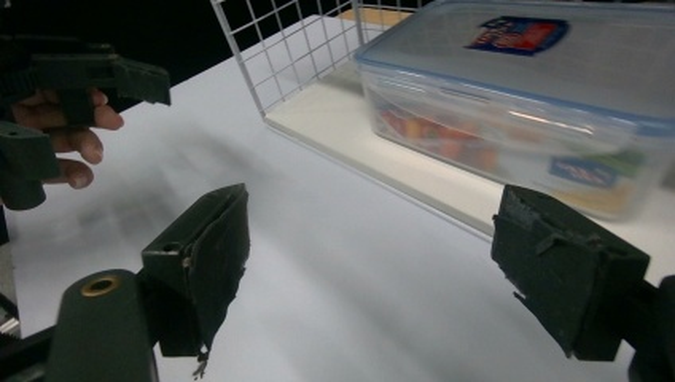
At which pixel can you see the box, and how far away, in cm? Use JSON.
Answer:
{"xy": [526, 104], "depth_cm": 17.0}

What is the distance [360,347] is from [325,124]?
19.8 cm

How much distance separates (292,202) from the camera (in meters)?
0.27

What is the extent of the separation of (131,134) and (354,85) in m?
0.28

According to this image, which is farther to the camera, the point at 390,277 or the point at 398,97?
the point at 398,97

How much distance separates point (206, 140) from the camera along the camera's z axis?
14.53 inches

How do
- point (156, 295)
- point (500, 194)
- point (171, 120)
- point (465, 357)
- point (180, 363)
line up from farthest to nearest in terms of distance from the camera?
1. point (171, 120)
2. point (500, 194)
3. point (180, 363)
4. point (465, 357)
5. point (156, 295)

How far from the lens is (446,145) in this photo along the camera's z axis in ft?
0.76

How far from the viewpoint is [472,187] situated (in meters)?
0.23

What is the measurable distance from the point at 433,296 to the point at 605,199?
10.2 centimetres

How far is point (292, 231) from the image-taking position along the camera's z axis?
251 millimetres

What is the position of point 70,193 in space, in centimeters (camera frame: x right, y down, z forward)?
(-27.0, 0.1, 34.9)

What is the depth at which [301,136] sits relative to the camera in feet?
1.03

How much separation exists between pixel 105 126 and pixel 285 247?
0.504 feet

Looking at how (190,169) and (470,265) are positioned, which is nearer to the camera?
(470,265)

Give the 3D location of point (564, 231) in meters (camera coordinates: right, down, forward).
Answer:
(0.048, 0.008, 0.072)

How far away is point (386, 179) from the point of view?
25.6 centimetres

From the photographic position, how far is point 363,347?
18.2cm
